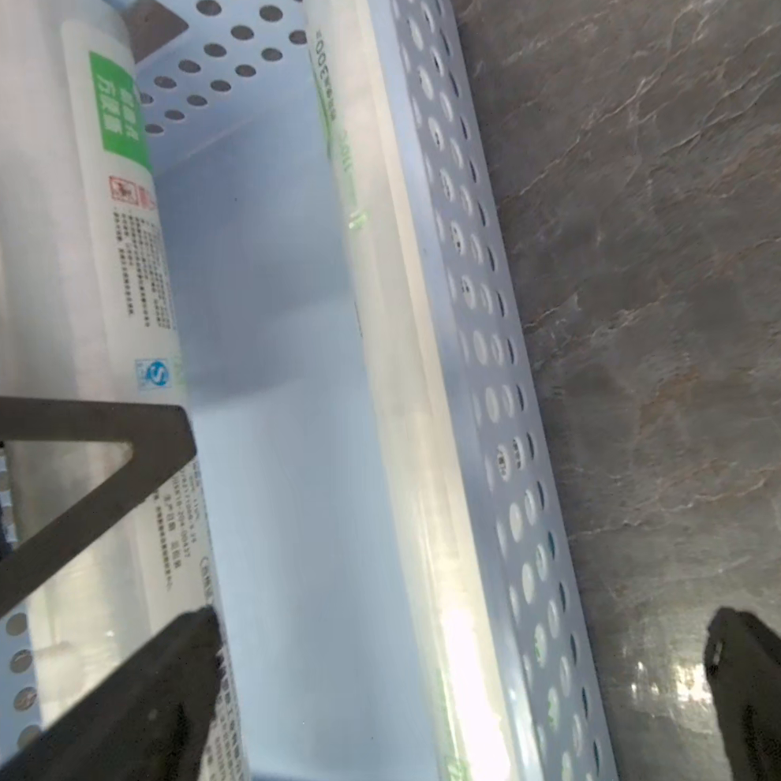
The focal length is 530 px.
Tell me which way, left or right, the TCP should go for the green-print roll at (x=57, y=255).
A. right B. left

B. left

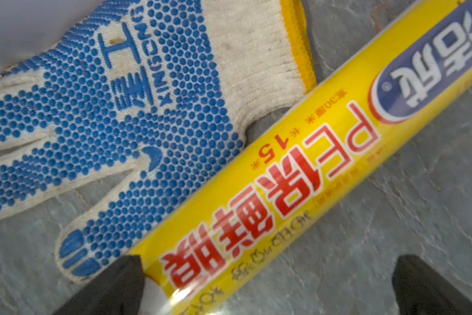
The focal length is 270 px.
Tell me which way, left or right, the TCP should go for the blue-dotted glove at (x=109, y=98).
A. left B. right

A. left

